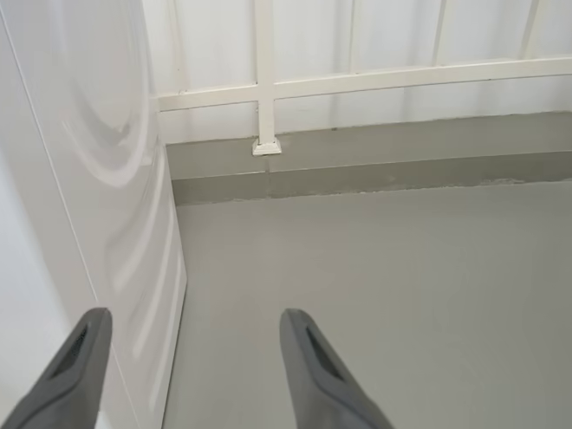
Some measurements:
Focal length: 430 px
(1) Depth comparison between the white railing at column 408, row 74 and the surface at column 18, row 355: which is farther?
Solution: the white railing at column 408, row 74
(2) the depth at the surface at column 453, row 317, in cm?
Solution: roughly 76.1 cm
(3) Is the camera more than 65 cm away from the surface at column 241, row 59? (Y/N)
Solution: Y
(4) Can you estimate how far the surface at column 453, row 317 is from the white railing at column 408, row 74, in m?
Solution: roughly 0.674 m
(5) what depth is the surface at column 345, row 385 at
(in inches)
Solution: roughly 3.4 in
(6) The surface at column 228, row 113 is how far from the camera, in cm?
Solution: roughly 128.3 cm
